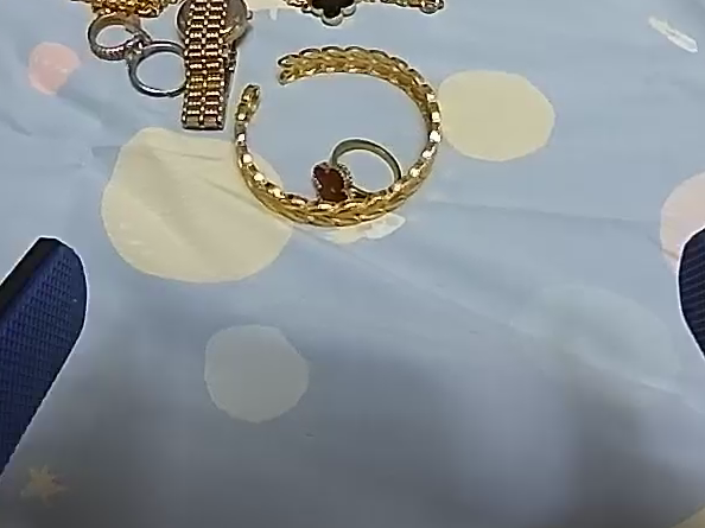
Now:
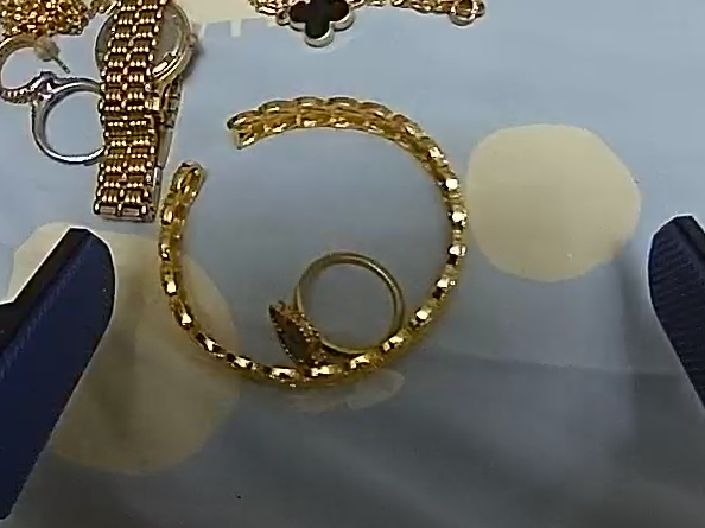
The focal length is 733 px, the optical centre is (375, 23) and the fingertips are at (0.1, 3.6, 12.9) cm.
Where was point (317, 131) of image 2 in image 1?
[335, 72]
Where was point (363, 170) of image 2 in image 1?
[369, 89]
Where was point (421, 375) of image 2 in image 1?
[416, 215]
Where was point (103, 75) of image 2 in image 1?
[185, 35]
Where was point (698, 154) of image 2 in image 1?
[594, 92]
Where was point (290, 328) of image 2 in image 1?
[329, 177]
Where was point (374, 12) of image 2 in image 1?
[368, 5]
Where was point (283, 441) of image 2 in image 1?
[328, 257]
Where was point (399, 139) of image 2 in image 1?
[392, 73]
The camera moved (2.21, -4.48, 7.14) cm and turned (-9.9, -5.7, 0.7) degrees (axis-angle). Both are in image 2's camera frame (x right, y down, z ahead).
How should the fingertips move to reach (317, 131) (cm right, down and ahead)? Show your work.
In image 1: (335, 72)
Lens distortion: small
With the camera's turn undone = (335, 72) rotated by (9.9, 5.7, -0.7) degrees = (408, -55)
Disparity in y = -55 - 131 = -186 px
Pixels from centre = -55 - 23 = -78 px
Depth = (focal length * move down - pixels from centre * move ahead) / disparity = (733 * (-4.48) - (-78) * 7.14) / (-186) = (-3283.84 - (-556.92)) / (-186) = -2726.92 / (-186) = 14.7 cm
Right of the camera = (x - centre x) * depth / focal length = (317 - 375) * 14.7 / 733 = -1.2 cm
Down from the camera = (y - centre y) * depth / focal length = (131 - 23) * 14.7 / 733 = 2.2 cm
From the fingertips = (right, down, depth) - fingertips = (-1.2, 2.2, 14.7) - (0.1, 3.6, 12.9) = (-1.3, -1.4, 1.8) cm
Between the fingers? no
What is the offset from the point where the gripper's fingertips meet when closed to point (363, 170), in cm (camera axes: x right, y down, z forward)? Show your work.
In image 1: (369, 89)
Lens distortion: small
With the camera's turn undone = (369, 89) rotated by (9.9, 5.7, -0.7) degrees = (442, -38)
Disparity in y = -38 - 170 = -208 px
Pixels from centre = -38 - 23 = -61 px
Depth = (focal length * move down - pixels from centre * move ahead) / disparity = (733 * (-4.48) - (-61) * 7.14) / (-208) = (-3283.84 - (-435.54)) / (-208) = -2848.3 / (-208) = 13.7 cm
Right of the camera = (x - centre x) * depth / focal length = (363 - 375) * 13.7 / 733 = -0.2 cm
Down from the camera = (y - centre y) * depth / focal length = (170 - 23) * 13.7 / 733 = 2.7 cm
From the fingertips = (right, down, depth) - fingertips = (-0.2, 2.7, 13.7) - (0.1, 3.6, 12.9) = (-0.3, -0.9, 0.8) cm
Between the fingers? maybe
